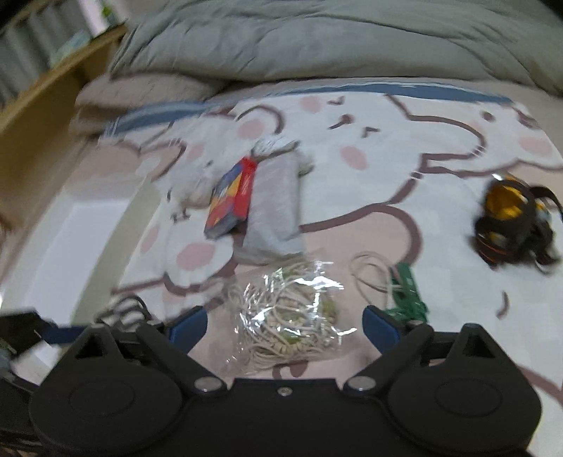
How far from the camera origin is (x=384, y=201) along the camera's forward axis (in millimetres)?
267

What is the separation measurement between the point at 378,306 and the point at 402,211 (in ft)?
0.355

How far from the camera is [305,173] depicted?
1.048 feet

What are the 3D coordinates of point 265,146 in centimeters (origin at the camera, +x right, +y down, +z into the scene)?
(-2.7, -12.6, 31.7)

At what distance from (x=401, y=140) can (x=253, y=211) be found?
0.218 metres

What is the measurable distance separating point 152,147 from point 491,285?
1.931ft

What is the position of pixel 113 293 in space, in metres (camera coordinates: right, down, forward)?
(-0.226, 0.063, 0.283)

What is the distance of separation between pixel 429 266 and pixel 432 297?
0.030 meters

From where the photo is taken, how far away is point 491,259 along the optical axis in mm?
191

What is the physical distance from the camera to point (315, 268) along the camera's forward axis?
0.231 metres

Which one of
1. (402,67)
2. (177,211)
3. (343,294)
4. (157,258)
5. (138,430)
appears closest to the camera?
(138,430)

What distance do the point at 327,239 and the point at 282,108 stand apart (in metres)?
0.258

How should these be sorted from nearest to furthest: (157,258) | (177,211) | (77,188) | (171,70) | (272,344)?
(272,344)
(157,258)
(177,211)
(77,188)
(171,70)

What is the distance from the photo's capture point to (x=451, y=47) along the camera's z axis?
14.59 inches

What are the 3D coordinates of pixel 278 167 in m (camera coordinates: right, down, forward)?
(-0.010, -0.087, 0.283)

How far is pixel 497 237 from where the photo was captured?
0.619ft

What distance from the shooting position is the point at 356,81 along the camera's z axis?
45.7 centimetres

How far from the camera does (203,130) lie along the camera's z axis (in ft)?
1.428

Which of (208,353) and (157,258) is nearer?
(208,353)

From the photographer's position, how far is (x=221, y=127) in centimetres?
42.1

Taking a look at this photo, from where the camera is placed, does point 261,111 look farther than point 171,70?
No

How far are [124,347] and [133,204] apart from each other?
0.987 ft

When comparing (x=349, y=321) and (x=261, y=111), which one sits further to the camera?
(x=261, y=111)
